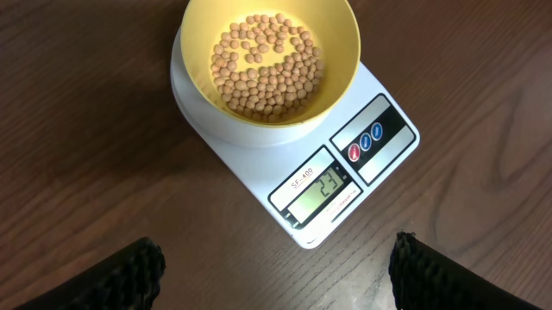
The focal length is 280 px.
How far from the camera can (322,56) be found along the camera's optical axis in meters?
0.228

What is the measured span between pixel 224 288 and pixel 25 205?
0.183 meters

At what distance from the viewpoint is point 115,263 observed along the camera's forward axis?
72 mm

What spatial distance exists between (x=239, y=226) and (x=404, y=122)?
177mm

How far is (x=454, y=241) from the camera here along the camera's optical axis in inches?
10.52

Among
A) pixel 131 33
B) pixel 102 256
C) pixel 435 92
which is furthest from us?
pixel 435 92

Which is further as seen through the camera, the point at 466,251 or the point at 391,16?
the point at 391,16

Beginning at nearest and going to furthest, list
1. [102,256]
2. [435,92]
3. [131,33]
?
[102,256] < [131,33] < [435,92]

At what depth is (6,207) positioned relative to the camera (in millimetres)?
232

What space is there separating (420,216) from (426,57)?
0.536 ft

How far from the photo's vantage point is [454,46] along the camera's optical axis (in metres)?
0.294

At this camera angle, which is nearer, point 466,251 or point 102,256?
point 102,256

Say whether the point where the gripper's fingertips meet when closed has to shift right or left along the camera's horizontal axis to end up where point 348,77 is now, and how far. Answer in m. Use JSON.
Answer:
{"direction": "right", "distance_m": 0.049}

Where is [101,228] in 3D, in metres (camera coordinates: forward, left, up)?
(0.238, 0.152, -0.063)

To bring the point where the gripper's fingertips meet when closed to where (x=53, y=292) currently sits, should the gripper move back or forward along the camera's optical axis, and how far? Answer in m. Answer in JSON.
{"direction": "back", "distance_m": 0.037}

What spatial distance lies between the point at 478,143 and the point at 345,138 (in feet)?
0.488

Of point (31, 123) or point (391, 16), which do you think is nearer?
point (31, 123)

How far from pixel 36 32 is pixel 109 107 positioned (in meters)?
0.097

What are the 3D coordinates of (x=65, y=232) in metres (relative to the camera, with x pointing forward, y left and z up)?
(0.234, 0.180, -0.066)

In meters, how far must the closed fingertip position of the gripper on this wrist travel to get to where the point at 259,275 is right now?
0.168

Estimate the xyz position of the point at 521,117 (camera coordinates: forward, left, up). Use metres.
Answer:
(0.291, -0.255, 0.040)

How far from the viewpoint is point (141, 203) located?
0.244m

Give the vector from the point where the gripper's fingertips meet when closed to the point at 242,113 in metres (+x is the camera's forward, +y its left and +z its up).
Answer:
(0.120, 0.026, 0.066)

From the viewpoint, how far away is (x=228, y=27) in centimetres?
22.5

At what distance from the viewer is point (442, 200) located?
27.1 centimetres

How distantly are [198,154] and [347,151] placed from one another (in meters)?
0.133

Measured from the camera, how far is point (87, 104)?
0.818 ft
